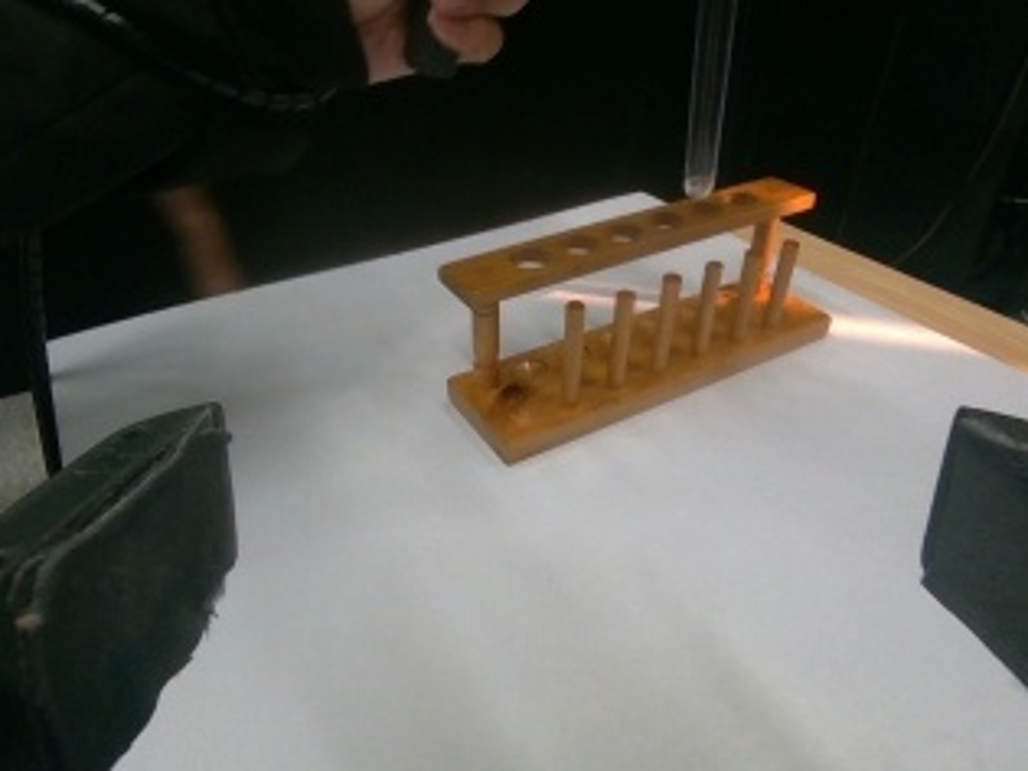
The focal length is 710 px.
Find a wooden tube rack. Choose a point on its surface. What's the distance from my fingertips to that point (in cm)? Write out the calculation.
Where the fingertips would meet: pixel (560, 432), depth ≈ 11.2 cm
Wooden tube rack: pixel (549, 393), depth ≈ 38.4 cm
Ahead = object depth - fingertip depth = 38.4 - 11.2 = 27.2 cm
Right of the fingertips ≈ 1.6 cm
Down from the fingertips ≈ -0.5 cm
Distance = sqrt(ahead^2 + right^2 + down^2) = sqrt(27.2^2 + 1.6^2 + (-0.5)^2) = 27.3 cm
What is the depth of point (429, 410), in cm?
40.0
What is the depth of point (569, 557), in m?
0.31
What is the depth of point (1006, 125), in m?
1.27
